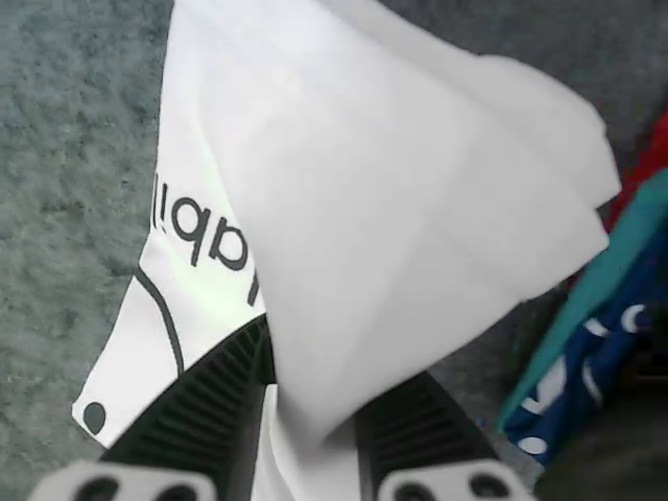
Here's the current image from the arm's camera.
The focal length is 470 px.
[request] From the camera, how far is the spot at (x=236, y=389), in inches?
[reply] 3.9 in
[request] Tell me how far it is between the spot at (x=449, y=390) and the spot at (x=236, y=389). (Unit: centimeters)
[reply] 16.7 cm
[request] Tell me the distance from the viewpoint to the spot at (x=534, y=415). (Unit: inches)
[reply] 8.4 in
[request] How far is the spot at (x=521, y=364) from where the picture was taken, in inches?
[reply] 9.2 in
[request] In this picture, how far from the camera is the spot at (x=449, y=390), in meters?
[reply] 0.239 m
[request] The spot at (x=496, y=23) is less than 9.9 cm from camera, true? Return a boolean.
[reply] false
